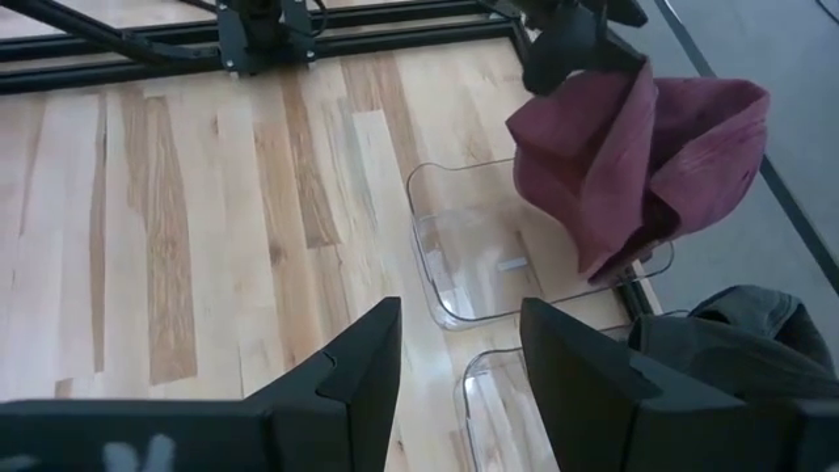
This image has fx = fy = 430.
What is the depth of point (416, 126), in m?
0.584
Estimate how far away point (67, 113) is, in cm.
53.3
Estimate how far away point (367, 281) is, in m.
0.493
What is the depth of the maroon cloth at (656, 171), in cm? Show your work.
True size ≈ 14.6 cm
Opposite edges: (609, 74), (687, 233)
Size in pixels = √((687 - 609)² + (233 - 74)²) = 177 px
Distance = focal length × true size / size in pixels = 430 × 14.6 / 177 = 35.5 cm
